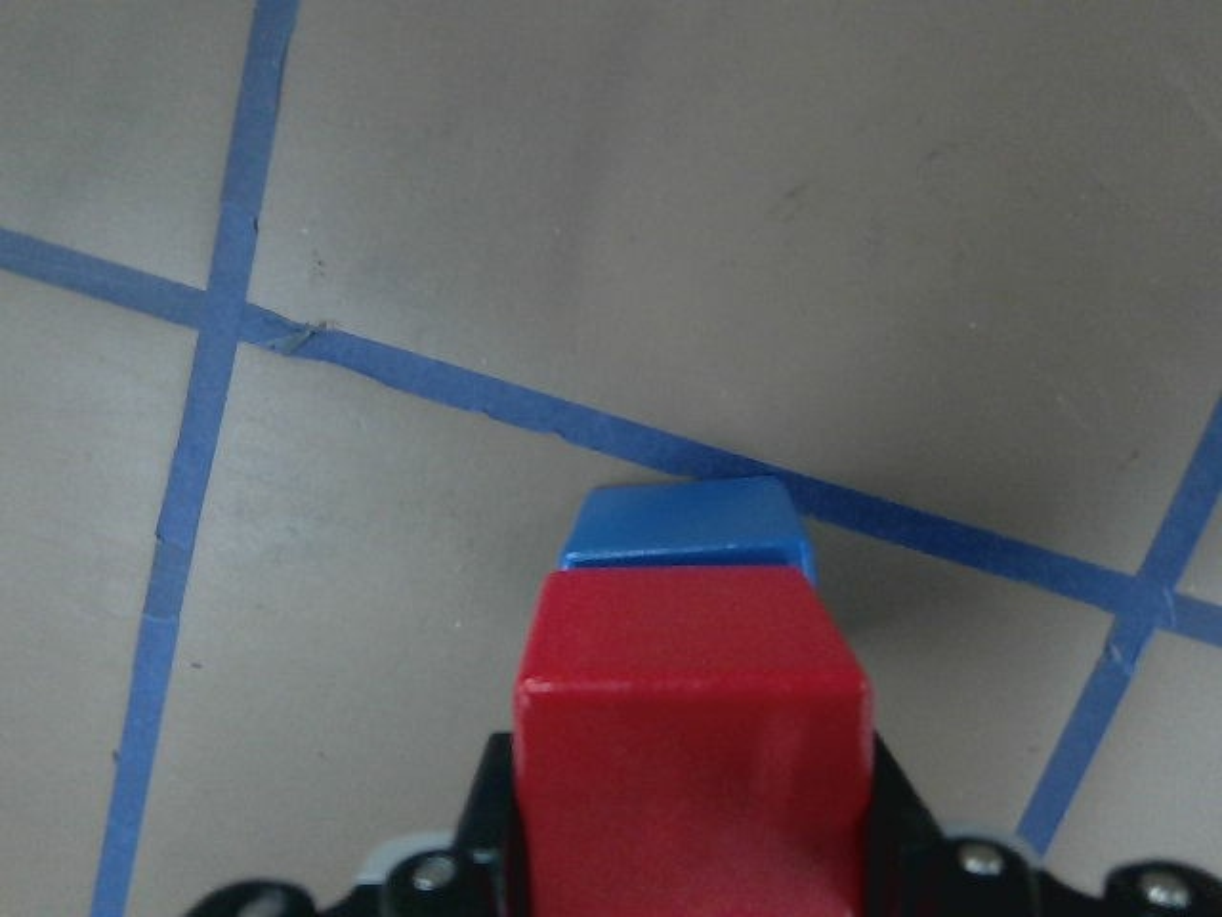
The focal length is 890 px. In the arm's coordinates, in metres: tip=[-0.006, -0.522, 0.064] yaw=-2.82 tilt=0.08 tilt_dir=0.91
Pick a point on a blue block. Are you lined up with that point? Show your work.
Blue block: pixel (739, 520)
Spot straight below the gripper: (680, 778)
Gap right in the image ≈ 0.012 m
Gap up in the image ≈ 0.040 m
Image right, in the arm's axes = (cos(yaw), sin(yaw)) = (cos(-2.82), sin(-2.82)) = (-0.949, -0.316)
Image up, in the arm's axes = (-sin(yaw), cos(yaw)) = (0.316, -0.949)
Move = gap right · image right + gap up · image up = 0.012 · (-0.949, -0.316) + 0.040 · (0.316, -0.949) = (0.001, -0.042) m
Target = tip + move = (-0.006, -0.522) + (0.001, -0.042) = (-0.005, -0.564) m
Distance to move = √(0.001² + (-0.042)²) = 0.042 m
Lined up (within 0.02 m)? 0.042 ≥ 0.02, so no
